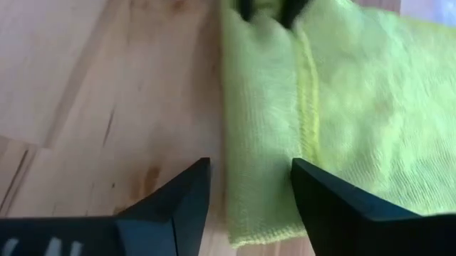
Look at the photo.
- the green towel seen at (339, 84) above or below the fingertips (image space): above
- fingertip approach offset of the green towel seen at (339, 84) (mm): 41
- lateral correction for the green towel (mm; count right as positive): +53
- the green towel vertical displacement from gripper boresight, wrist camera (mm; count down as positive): -33
